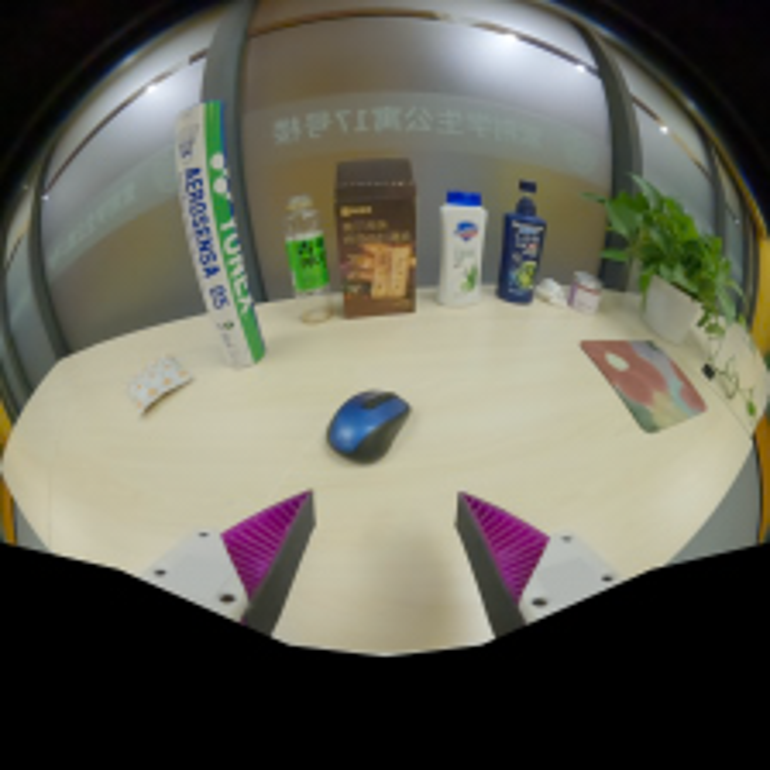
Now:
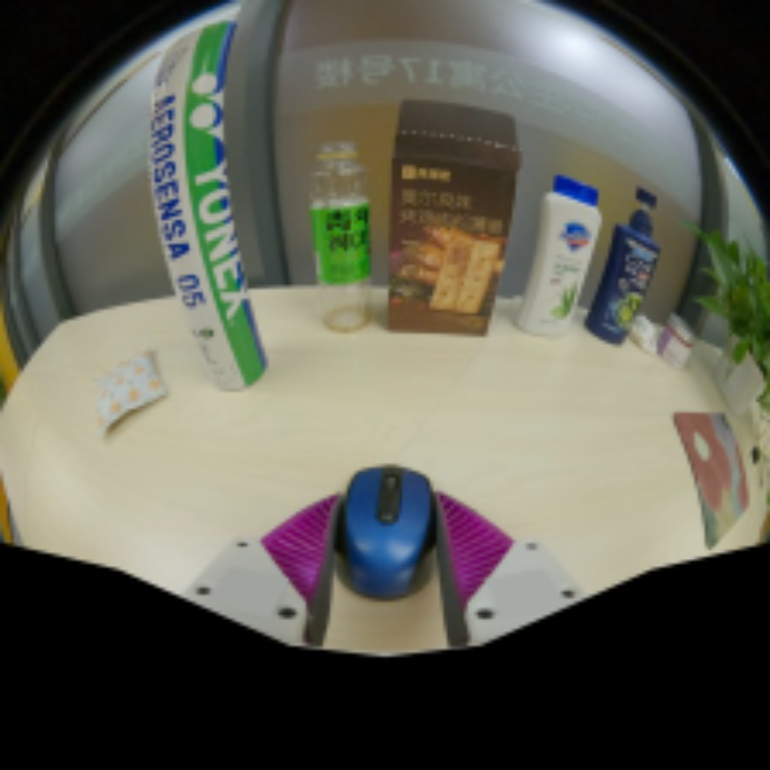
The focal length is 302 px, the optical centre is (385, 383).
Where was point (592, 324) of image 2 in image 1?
[502, 292]
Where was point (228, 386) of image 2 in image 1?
[242, 363]
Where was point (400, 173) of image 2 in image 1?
[340, 213]
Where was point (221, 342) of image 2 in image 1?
[238, 331]
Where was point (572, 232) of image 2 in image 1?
[463, 228]
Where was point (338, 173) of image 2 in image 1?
[302, 217]
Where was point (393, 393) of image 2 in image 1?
[353, 351]
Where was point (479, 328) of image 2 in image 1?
[409, 307]
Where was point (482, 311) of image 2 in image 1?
[408, 294]
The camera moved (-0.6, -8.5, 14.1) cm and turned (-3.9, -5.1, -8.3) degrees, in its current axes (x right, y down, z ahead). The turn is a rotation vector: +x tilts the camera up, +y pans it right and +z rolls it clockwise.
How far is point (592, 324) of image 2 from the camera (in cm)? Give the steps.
In image 1: (502, 292)
Lens distortion: too large to triangulate
Estimated depth ~ 35.0 cm
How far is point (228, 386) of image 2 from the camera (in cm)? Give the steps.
In image 1: (242, 363)
Lens distortion: too large to triangulate
Estimated depth ~ 26.9 cm
